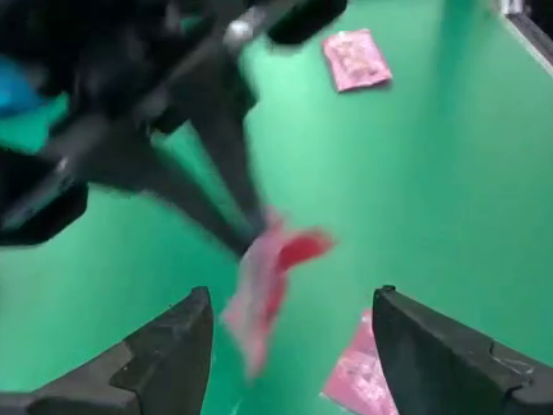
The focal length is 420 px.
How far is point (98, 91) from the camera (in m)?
0.148
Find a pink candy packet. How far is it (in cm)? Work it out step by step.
Location: (359, 68)
Edge pixels: (329, 68), (379, 51)
Apparent size = sqrt((379 - 329)^2 + (68 - 51)^2) = 53 px
True size: about 5.7 cm
Distance from the camera = focal length * true size / apparent size = 420 * 5.7 / 53 = 45.2 cm
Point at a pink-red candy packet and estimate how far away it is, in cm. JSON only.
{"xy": [282, 249], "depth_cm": 15.8}
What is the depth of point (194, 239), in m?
0.309
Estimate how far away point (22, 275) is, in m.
0.307
